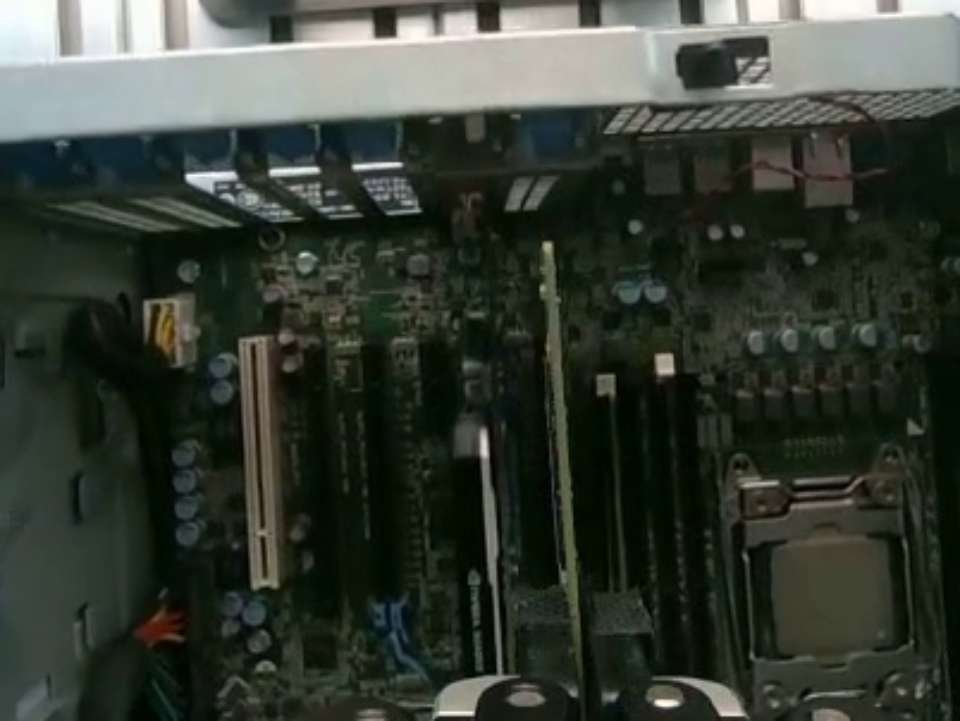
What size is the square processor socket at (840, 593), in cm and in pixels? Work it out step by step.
Actual span ≈ 4.7 cm
Endpoints: (773, 600), (901, 588)
Span in the image = √((901 - 773)² + (600 - 588)²) = 129 px
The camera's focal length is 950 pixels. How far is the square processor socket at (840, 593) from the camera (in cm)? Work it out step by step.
Distance = focal length · actual span / span in the image = 950 · 4.7 / 129 = 34.6 cm
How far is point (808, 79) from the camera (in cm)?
19.7
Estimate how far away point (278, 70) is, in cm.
19.1
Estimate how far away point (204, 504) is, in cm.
33.0
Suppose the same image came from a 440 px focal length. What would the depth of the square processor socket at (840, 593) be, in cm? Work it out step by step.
Distance = focal length · actual span / span in the image = 440 · 4.7 / 129 = 16.0 cm
